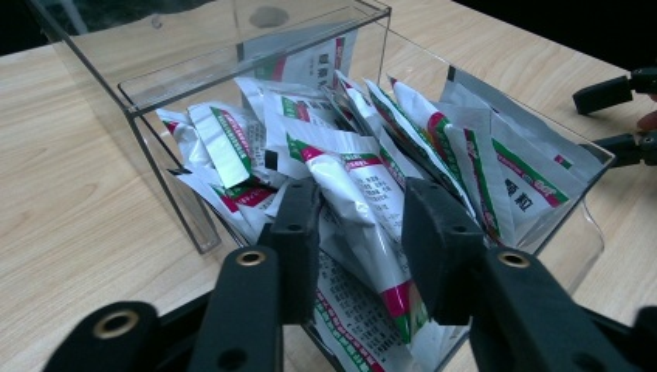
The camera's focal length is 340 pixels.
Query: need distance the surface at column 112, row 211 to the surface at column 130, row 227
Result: 0.021 m or so.
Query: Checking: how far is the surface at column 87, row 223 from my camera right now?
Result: The surface at column 87, row 223 sits about 0.222 m away.
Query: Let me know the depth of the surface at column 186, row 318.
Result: Estimated at 0.064 m.
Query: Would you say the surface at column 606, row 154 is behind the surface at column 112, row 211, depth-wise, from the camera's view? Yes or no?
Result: no
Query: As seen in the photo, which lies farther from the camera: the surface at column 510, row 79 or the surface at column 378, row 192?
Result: the surface at column 510, row 79
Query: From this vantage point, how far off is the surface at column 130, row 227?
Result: The surface at column 130, row 227 sits about 0.223 m away.
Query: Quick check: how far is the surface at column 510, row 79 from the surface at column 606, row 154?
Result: Around 0.255 m.
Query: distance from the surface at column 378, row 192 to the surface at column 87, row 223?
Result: Estimated: 0.206 m.
